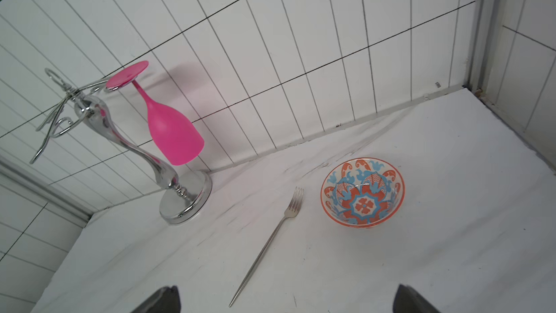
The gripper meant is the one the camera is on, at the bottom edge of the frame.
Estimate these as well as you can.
Looking at this frame, how far are the fingertips from the metal fork located at (292, 211)? A rough figure will do. 0.35 metres
